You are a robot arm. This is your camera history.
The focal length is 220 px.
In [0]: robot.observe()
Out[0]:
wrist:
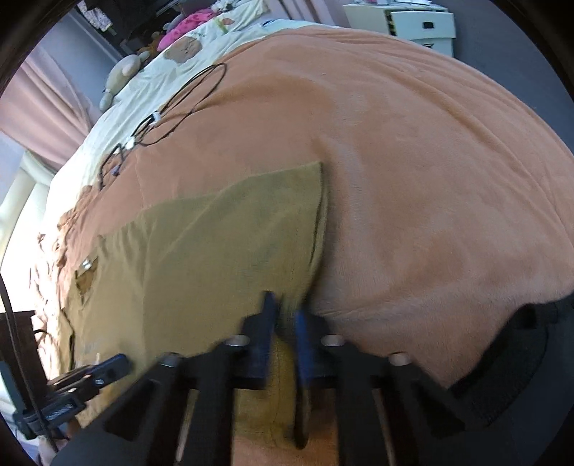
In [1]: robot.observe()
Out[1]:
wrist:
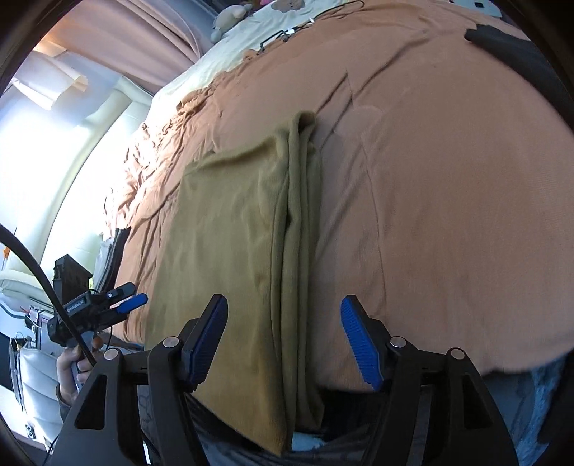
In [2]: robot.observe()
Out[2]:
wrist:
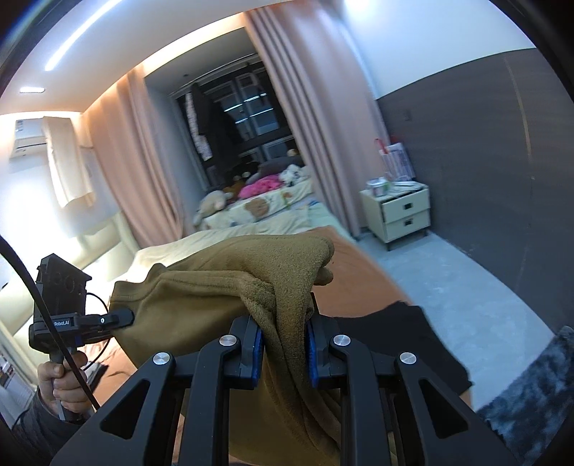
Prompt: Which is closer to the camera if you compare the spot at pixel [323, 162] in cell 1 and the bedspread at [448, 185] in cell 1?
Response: It looks like the bedspread at [448, 185] in cell 1 is nearer.

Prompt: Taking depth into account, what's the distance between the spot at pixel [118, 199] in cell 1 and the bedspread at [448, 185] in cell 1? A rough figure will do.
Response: About 114 centimetres, straight-line.

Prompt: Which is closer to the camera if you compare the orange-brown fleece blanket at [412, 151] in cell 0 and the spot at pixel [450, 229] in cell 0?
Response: The spot at pixel [450, 229] in cell 0 is the nearer one.

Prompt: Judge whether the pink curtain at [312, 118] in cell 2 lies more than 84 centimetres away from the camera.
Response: yes

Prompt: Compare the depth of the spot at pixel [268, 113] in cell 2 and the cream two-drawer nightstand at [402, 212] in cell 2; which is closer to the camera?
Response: The cream two-drawer nightstand at [402, 212] in cell 2 is closer.

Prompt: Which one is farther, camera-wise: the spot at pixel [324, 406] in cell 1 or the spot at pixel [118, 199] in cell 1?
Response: I'd go with the spot at pixel [118, 199] in cell 1.

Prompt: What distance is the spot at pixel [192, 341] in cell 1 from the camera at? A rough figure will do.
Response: About 8 centimetres.

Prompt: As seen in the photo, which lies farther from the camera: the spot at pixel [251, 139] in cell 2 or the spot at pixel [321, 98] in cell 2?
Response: The spot at pixel [251, 139] in cell 2 is the farther one.

